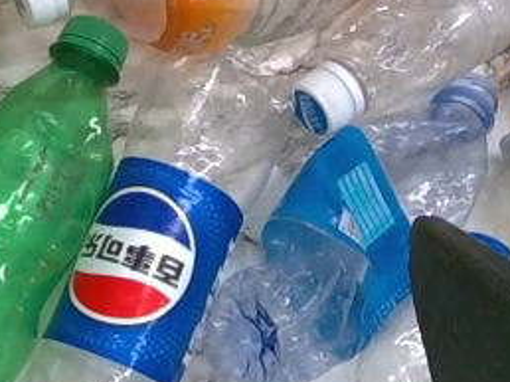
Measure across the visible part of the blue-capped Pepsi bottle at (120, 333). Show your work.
True size ≈ 5.2 cm
Edge pixels: (58, 305), (184, 362)
Size in pixels = √((184 − 58)² + (362 − 305)²) = 138 px
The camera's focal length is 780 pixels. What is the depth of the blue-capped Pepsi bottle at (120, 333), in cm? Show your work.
Distance from the camera = focal length × true size / size in pixels = 780 × 5.2 / 138 = 29.4 cm
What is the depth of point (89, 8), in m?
0.34
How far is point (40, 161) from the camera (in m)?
0.29
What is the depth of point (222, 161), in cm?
31.6
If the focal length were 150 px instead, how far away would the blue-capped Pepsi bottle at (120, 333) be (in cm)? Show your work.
Distance from the camera = focal length × true size / size in pixels = 150 × 5.2 / 138 = 5.7 cm
